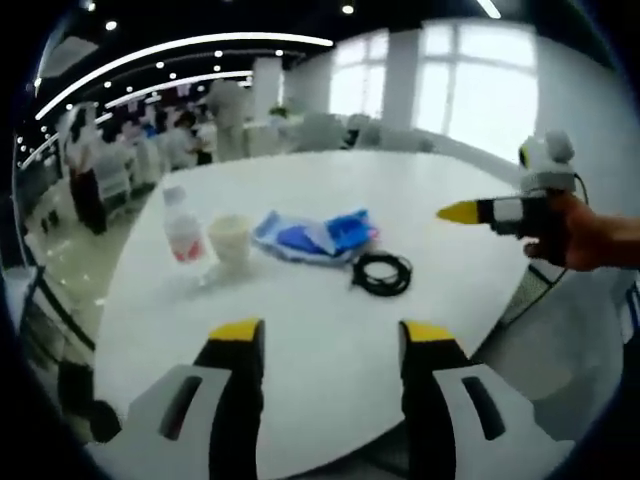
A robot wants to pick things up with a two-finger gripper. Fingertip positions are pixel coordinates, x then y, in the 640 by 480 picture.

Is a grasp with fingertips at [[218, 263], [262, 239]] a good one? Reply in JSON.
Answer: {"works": false, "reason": "slips"}

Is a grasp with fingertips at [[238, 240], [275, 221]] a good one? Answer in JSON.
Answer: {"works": false, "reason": "finger_hits_object"}

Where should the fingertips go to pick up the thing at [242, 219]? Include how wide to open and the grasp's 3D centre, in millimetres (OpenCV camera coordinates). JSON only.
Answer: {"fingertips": [[206, 245], [255, 234]], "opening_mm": 90, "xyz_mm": [-165, 7, 337]}

